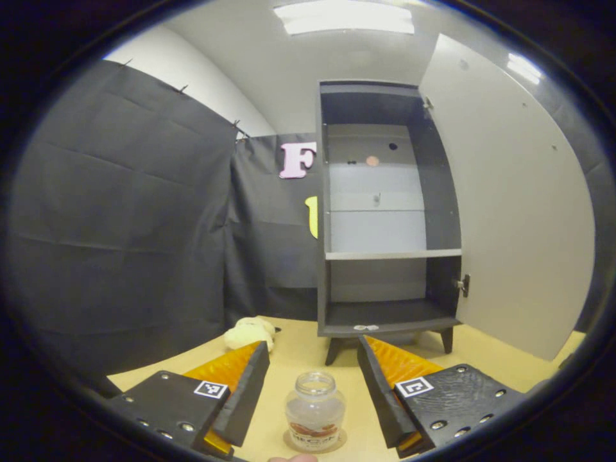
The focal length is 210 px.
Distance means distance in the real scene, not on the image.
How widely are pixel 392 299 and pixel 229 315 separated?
3.030 feet

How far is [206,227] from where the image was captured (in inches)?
41.79

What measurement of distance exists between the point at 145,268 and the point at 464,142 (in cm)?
125.5

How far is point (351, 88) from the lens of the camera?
0.546m

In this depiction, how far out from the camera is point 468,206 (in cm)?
38.5

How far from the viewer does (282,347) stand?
58.7 cm

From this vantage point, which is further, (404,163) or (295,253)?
(295,253)

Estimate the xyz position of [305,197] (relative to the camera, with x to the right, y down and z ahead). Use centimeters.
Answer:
(-1.7, -23.4, 123.6)

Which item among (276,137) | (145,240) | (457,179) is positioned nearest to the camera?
(457,179)

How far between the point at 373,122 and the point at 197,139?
3.386 ft

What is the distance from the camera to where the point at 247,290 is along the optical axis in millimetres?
1087

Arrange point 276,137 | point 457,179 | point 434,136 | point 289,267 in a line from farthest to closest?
point 276,137
point 289,267
point 434,136
point 457,179

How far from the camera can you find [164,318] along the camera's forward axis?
725 millimetres

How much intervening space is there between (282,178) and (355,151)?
2.040 ft

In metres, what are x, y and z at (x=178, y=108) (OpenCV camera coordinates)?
(-0.811, -0.890, 0.876)

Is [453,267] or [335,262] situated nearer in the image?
[453,267]

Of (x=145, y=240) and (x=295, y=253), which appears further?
(x=295, y=253)

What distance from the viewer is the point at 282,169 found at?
4.392 feet

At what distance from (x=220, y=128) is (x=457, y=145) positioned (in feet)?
4.864

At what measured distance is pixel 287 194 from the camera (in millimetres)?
1248

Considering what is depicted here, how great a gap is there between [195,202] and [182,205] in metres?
0.092

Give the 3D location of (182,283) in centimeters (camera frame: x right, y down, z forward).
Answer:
(-63.2, 30.0, 86.3)

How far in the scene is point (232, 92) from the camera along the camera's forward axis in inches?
72.60
